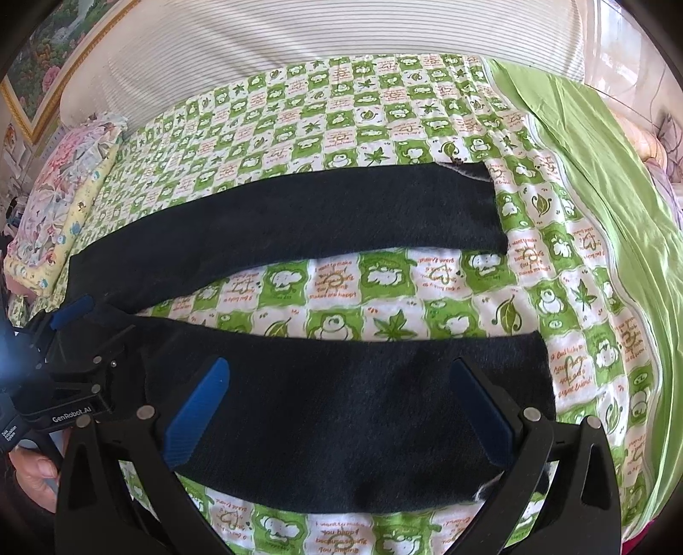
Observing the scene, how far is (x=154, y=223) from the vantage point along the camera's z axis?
30.6 centimetres

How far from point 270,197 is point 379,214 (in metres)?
0.12

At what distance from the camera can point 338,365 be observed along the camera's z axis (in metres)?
0.15

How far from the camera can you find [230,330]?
18.1 centimetres

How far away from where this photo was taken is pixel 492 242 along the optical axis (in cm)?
17.8

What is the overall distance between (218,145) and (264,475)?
17.85 inches

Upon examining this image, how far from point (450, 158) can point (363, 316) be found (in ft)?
0.61

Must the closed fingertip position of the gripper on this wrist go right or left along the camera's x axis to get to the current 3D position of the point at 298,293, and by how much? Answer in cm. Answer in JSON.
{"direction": "left", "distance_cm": 3.2}

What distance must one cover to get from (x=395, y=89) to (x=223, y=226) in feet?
1.02

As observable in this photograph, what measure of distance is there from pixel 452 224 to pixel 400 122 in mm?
174

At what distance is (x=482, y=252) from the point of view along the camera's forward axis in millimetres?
181

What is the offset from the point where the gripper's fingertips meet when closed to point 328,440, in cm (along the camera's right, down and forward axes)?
(-0.7, 5.4, 0.0)

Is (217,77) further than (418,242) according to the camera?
Yes

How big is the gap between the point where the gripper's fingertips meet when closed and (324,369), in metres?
0.03

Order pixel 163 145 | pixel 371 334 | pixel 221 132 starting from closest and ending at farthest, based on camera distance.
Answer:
pixel 371 334 < pixel 221 132 < pixel 163 145

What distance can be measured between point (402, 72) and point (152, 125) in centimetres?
57.7

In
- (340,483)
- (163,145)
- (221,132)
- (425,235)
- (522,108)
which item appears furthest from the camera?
(163,145)

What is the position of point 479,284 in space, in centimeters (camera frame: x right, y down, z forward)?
(9.9, 0.2, 16.7)

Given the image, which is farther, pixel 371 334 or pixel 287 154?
pixel 287 154

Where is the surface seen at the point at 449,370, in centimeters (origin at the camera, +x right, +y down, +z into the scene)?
(6.2, 5.0, 13.2)

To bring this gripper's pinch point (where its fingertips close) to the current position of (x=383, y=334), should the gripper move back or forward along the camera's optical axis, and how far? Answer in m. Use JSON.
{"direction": "forward", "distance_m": 0.034}

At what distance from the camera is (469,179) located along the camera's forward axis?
20.6cm

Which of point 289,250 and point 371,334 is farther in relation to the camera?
point 289,250

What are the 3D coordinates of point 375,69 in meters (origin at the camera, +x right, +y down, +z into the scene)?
(0.060, -0.352, 0.328)

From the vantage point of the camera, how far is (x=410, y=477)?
0.370 feet

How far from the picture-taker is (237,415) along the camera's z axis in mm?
147

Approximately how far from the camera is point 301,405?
0.14 meters
